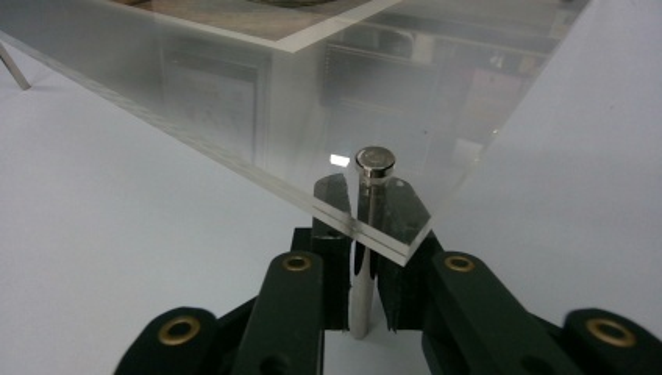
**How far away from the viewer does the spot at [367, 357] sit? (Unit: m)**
Roughly 0.112 m.

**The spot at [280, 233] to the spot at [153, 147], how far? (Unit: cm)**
Somewhere around 9.6 cm.

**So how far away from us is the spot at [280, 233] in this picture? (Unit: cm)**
Estimated at 14.1 cm.

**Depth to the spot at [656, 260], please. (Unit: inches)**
Approximately 4.8 in.

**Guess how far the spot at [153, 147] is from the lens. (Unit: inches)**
Somewhere near 7.3 in.

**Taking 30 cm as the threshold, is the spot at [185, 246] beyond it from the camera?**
Nope

